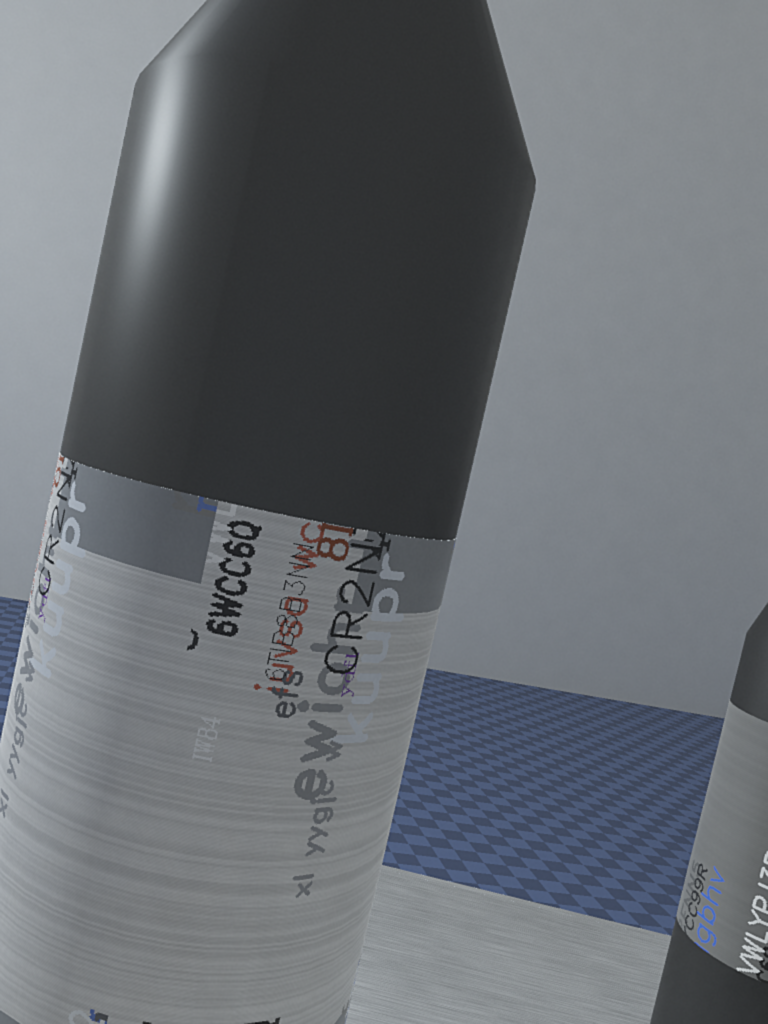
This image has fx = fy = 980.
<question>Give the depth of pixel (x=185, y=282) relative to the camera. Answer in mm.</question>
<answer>Approximately 175 mm.</answer>
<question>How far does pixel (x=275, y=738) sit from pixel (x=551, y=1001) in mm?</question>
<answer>Approximately 213 mm.</answer>
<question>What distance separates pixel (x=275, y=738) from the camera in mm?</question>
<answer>Approximately 180 mm.</answer>
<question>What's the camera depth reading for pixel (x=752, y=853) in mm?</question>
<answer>Approximately 298 mm.</answer>
